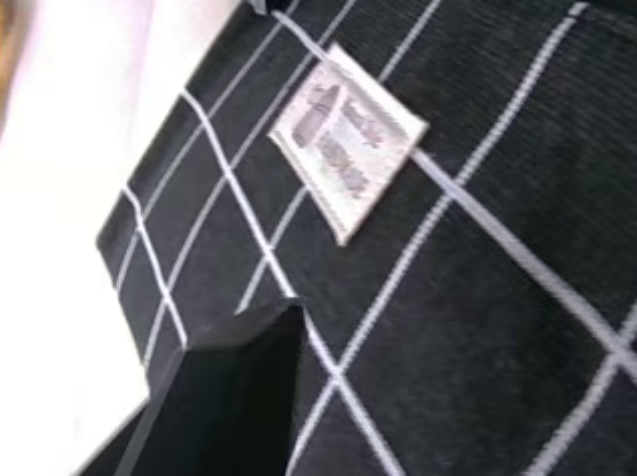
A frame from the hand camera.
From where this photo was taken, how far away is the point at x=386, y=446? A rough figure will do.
Depth: 0.12 meters.
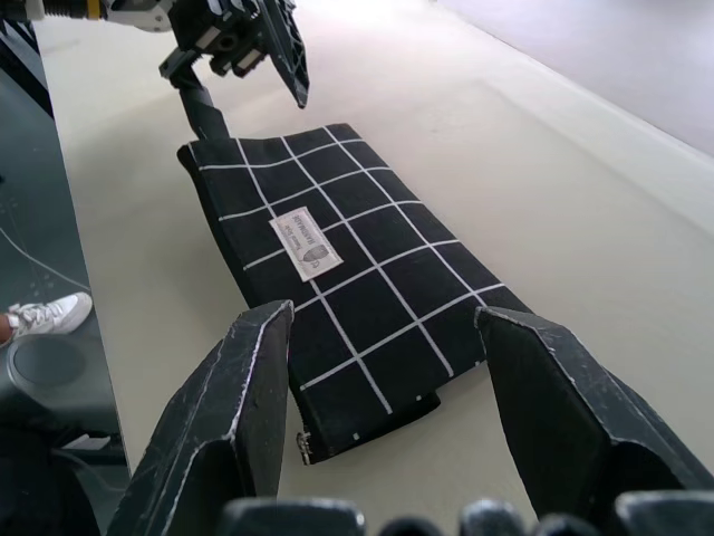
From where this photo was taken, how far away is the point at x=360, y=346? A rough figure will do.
Depth: 0.21 meters.
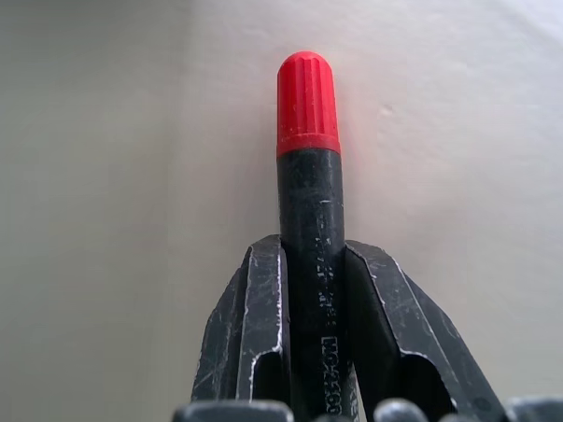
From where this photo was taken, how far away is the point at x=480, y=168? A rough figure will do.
Depth: 0.11 meters.
